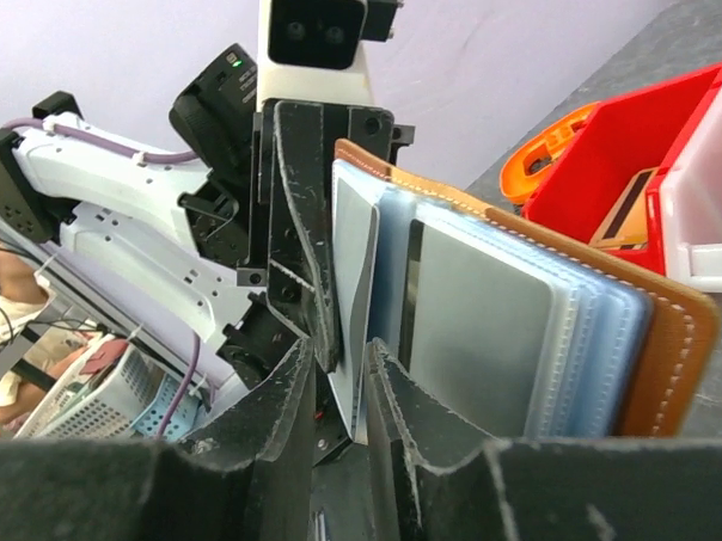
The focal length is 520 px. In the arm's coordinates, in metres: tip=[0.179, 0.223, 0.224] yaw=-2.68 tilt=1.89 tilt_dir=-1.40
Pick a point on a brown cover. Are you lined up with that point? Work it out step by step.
Brown cover: at (680, 340)
Going straight down, the gripper lands: below the picture
Offset right in the picture ≈ 0.067 m
Offset up in the picture ≈ -0.050 m, after correcting for the viewing angle (in raw pixels, the point is above the landing spot)
Picture right, in the arm's axes = (cos(yaw), sin(yaw)) = (cos(-2.68), sin(-2.68)) = (-0.895, -0.445)
Picture up, in the arm's axes = (-sin(yaw), cos(yaw)) = (0.445, -0.895)
Move = offset right × picture right + offset up × picture up = 0.067 × (-0.895, -0.445) + (-0.050) × (0.445, -0.895) = (-0.082, 0.015) m
Target = tip + move = (0.179, 0.223) + (-0.082, 0.015) = (0.097, 0.238) m
Distance to move = √((-0.082)² + 0.015²) = 0.083 m
Lined up (within 0.02 m)? 0.083 ≥ 0.02, so no
